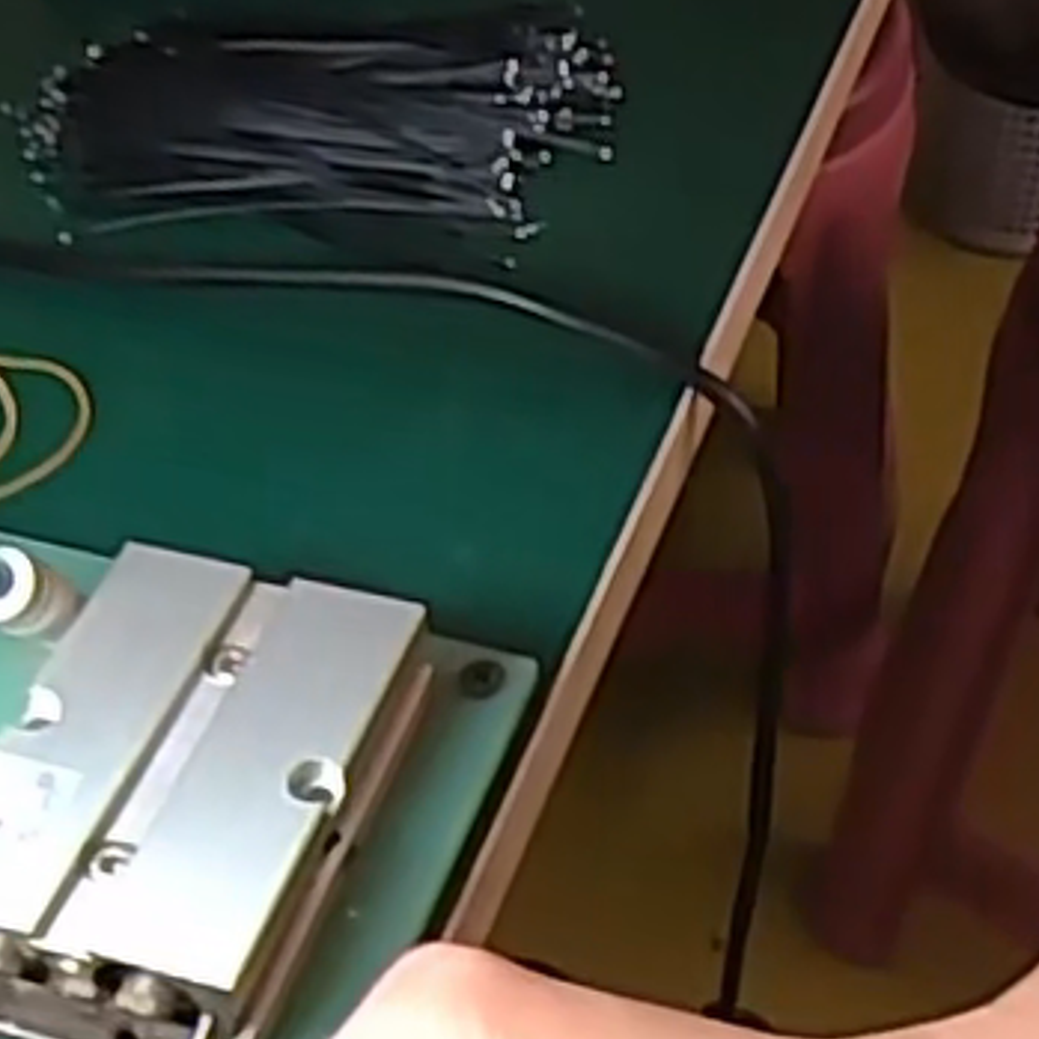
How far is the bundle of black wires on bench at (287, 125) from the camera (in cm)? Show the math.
Edge pixels: (21, 125), (619, 125)
Physical size ≈ 14.6 cm
Size in the image = 619 - 21 = 598 px
Focal length ≈ 1760 px
Depth = focal length · physical size / size in the image = 1760 · 14.6 / 598 = 43.0 cm
